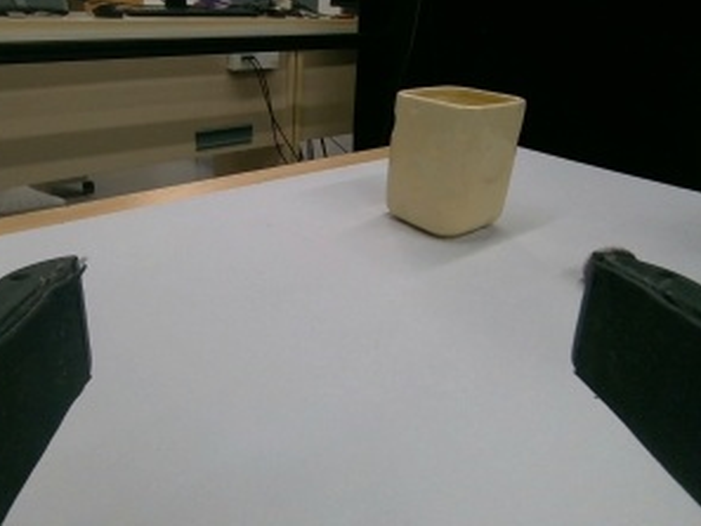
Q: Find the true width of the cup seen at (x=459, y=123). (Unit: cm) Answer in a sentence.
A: From the image, the width of the cup seen at (x=459, y=123) is estimated at 9.8 centimetres.
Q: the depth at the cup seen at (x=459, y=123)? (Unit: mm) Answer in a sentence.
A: The cup seen at (x=459, y=123) has a depth from the camera of 383 millimetres.
